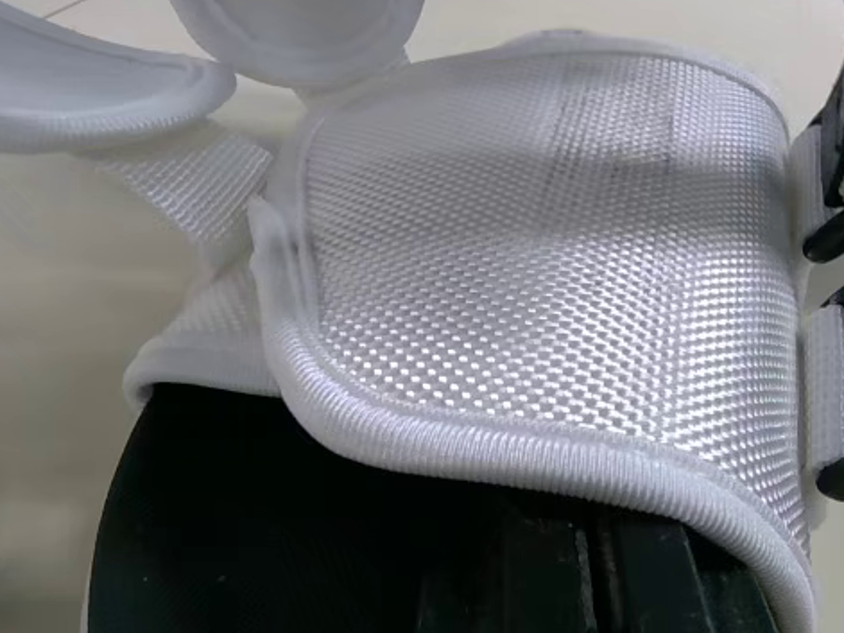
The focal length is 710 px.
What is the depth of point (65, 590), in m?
0.104
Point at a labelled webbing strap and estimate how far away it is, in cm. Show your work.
Position in the image: (199, 173)
Edges: (158, 209), (227, 130)
Span in the image = sqrt((227 - 158)^2 + (209 - 130)^2) = 105 px
Real span ≈ 1.7 cm
Distance = focal length * real span / span in the image = 710 * 1.7 / 105 = 11.5 cm
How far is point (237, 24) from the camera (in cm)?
12.5
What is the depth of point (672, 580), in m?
0.060
